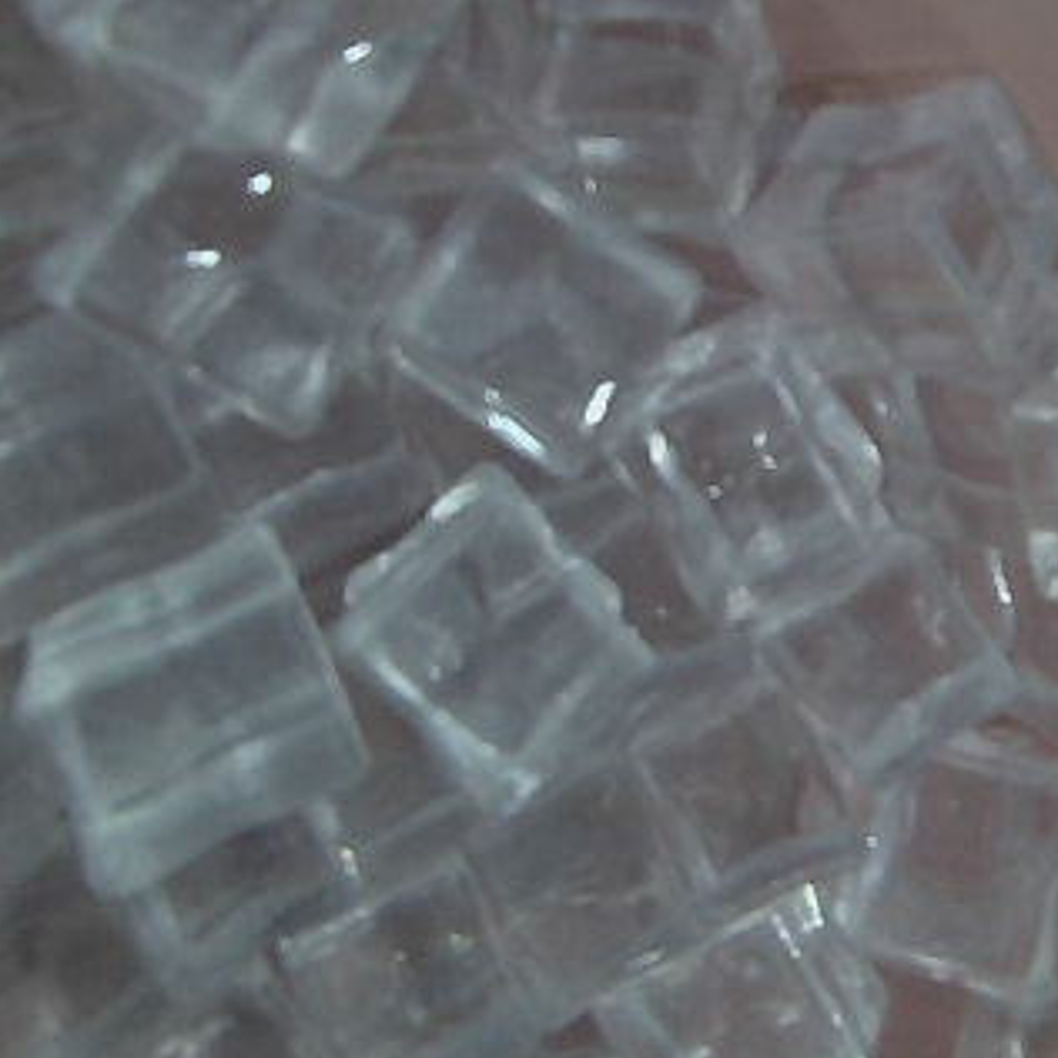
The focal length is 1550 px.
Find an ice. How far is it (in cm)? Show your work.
Pixel: (182, 694)
Edge pixels: (123, 583), (237, 828)
Apparent span = sqrt((237 - 123)^2 + (828 - 583)^2) = 270 px
Actual span: about 2.6 cm
Depth = focal length * actual span / apparent span = 1550 * 2.6 / 270 = 14.9 cm
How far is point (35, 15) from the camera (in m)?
0.124
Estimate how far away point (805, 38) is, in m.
0.158
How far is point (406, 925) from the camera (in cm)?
15.8
